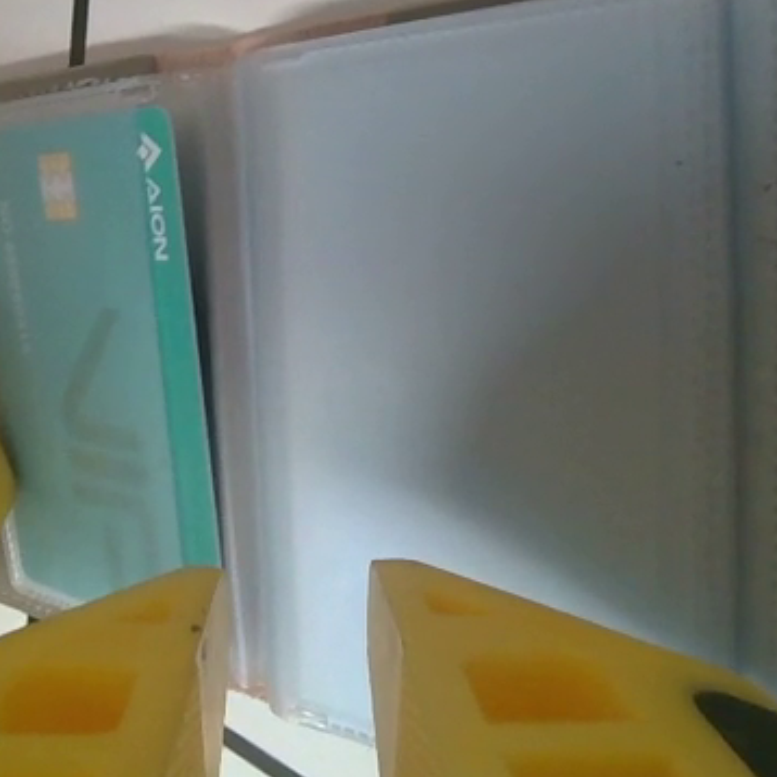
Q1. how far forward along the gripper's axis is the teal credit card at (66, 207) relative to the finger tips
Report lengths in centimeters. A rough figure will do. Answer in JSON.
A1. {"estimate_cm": 7}

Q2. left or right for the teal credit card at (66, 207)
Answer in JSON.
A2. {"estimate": "left"}

